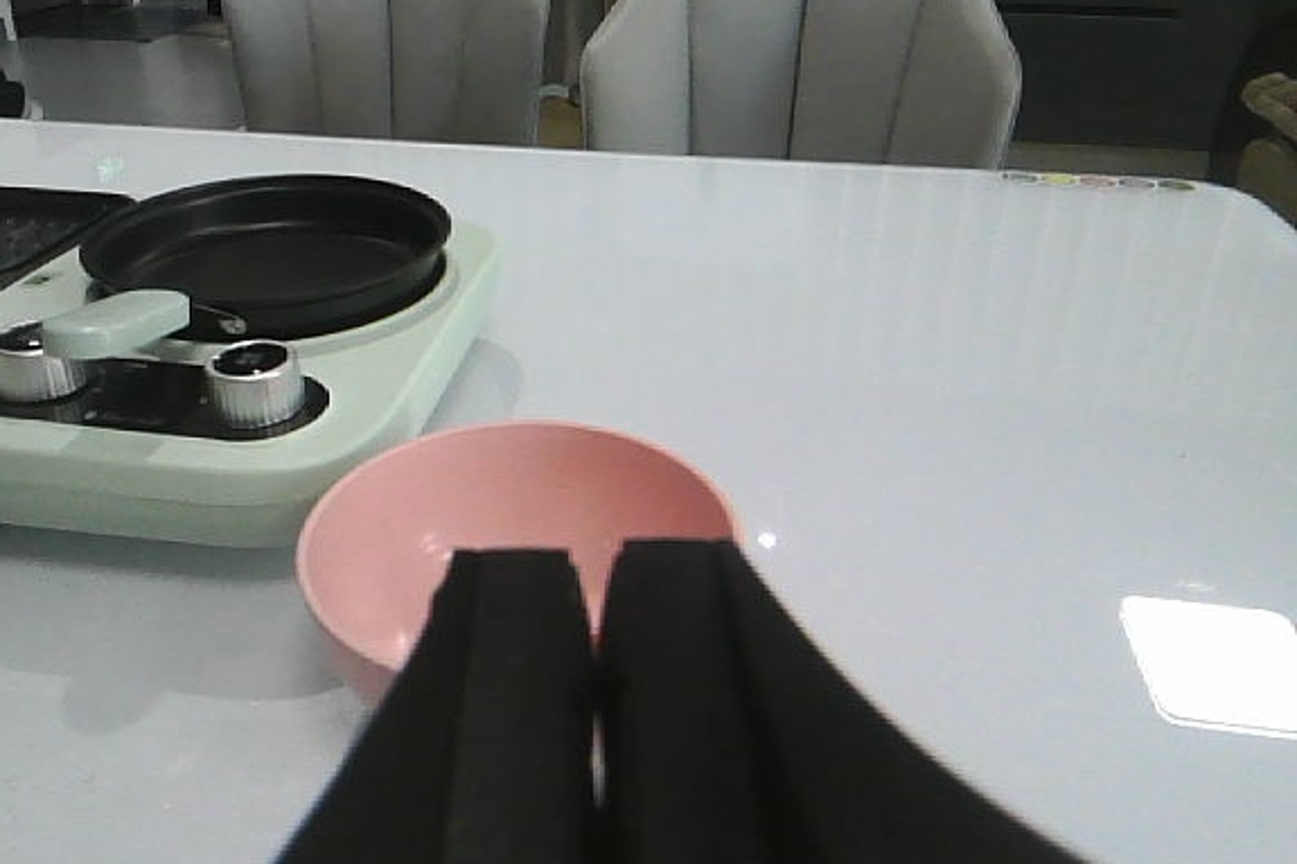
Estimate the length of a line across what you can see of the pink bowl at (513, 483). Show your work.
Real size ≈ 12.9 cm
Opposite edges: (311, 601), (688, 465)
Apparent size = √((688 − 311)² + (601 − 465)²) = 401 px
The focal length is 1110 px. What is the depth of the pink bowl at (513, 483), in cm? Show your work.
Depth = focal length × real size ÷ apparent size = 1110 × 12.9 ÷ 401 = 35.7 cm
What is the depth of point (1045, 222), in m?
0.758
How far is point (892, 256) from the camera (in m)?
0.703
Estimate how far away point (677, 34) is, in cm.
128.4
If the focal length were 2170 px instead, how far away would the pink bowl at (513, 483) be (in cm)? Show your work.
Depth = focal length × real size ÷ apparent size = 2170 × 12.9 ÷ 401 = 69.8 cm
